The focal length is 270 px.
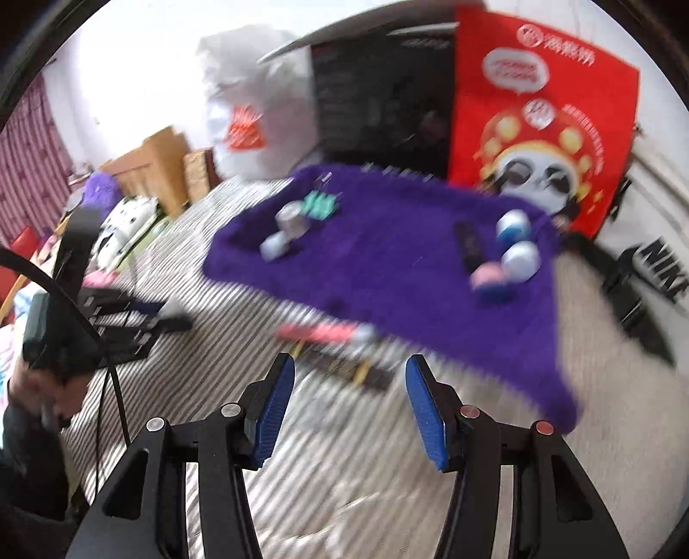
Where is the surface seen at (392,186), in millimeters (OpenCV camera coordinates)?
(55, -139, 327)

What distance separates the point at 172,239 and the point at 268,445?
1.385 feet

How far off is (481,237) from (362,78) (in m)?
0.26

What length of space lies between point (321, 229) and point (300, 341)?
0.15 metres

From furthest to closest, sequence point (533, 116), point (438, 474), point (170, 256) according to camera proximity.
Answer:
point (170, 256), point (533, 116), point (438, 474)

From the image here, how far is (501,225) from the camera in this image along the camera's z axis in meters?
0.26

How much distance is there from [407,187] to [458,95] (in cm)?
14.2

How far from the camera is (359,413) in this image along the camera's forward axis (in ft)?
0.58

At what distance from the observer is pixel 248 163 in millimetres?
391

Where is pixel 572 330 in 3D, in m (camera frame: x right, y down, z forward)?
(0.218, 0.038, 0.191)

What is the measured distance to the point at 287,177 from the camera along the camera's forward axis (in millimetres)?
426

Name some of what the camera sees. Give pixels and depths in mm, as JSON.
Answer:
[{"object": "pink pen", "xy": [321, 332], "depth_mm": 207}]

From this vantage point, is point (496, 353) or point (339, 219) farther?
point (339, 219)

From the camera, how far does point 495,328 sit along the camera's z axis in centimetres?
20.1

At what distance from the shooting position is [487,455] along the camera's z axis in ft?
0.18

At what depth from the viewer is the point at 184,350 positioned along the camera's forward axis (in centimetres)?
22.3

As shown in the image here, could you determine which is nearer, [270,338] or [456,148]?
[270,338]

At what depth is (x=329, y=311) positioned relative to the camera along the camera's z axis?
21.8 centimetres
